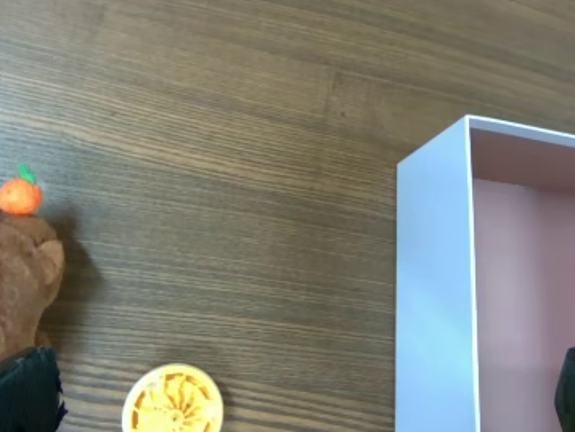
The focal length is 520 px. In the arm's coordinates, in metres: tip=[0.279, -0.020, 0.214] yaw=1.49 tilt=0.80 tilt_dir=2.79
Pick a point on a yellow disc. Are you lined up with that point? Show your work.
Yellow disc: at (172, 415)
Going straight down, the gripper lands at: (203, 357)
Error right in the picture ≈ -0.017 m
Error up in the picture ≈ -0.029 m
Picture right, in the arm's axes = (cos(yaw), sin(yaw)) = (cos(1.49), sin(1.49)) = (0.081, 0.997)
Picture up, in the arm's axes = (-sin(yaw), cos(yaw)) = (-0.997, 0.081)
Move = error right · picture right + error up · picture up = -0.017 · (0.081, 0.997) + (-0.029) · (-0.997, 0.081) = (0.028, -0.019) m
Goal = tip + move = (0.279, -0.020) + (0.028, -0.019) = (0.307, -0.039) m
Length of the move = √(0.028² + (-0.019)²) = 0.034 m
Lined up (within 0.02 m)? 0.034 ≥ 0.02, so no
